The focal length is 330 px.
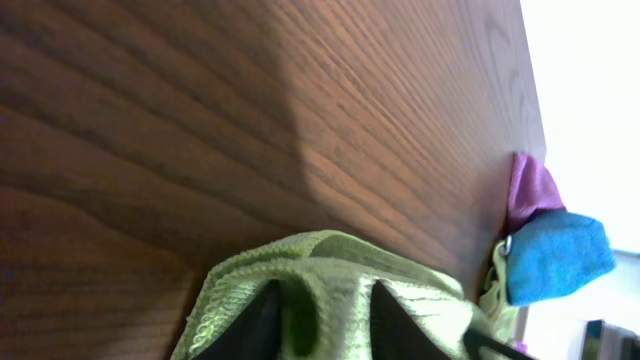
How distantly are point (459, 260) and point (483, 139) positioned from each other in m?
0.133

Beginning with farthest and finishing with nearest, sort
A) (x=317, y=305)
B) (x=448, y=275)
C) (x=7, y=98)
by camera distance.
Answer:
(x=448, y=275), (x=317, y=305), (x=7, y=98)

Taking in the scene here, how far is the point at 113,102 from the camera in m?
0.080

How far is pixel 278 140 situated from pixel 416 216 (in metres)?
0.146

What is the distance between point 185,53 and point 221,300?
0.249 feet

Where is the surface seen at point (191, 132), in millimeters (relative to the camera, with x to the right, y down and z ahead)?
(-39, -14, 96)

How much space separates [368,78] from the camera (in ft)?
0.541

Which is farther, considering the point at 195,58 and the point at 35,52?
the point at 195,58

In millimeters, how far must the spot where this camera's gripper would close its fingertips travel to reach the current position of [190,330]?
44

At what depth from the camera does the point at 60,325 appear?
77 mm

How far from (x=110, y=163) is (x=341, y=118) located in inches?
3.84

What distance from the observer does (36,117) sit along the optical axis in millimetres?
69

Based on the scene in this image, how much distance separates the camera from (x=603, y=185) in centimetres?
102.4

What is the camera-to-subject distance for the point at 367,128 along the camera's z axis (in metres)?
0.170

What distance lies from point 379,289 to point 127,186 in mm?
71

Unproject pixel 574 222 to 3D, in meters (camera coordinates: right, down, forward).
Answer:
(0.360, 0.060, 0.459)

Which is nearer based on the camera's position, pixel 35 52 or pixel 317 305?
pixel 35 52

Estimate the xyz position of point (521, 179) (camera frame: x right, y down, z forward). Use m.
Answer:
(0.310, -0.001, 0.504)

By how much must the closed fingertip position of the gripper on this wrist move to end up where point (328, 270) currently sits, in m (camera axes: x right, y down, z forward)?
(0.003, -0.007, 0.000)

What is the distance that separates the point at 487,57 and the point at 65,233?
1.199 ft

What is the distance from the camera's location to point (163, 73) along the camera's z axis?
0.288ft

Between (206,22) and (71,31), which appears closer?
(71,31)

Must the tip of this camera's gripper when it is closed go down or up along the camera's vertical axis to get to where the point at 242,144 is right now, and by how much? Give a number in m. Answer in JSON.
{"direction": "up", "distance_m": 0.046}

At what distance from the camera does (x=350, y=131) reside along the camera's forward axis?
0.520 ft

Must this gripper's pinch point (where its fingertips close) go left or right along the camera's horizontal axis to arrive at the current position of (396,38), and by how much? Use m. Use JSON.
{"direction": "right", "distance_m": 0.042}

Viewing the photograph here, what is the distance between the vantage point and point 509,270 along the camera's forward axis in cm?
44.6

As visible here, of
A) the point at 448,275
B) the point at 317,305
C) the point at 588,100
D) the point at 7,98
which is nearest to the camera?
the point at 7,98
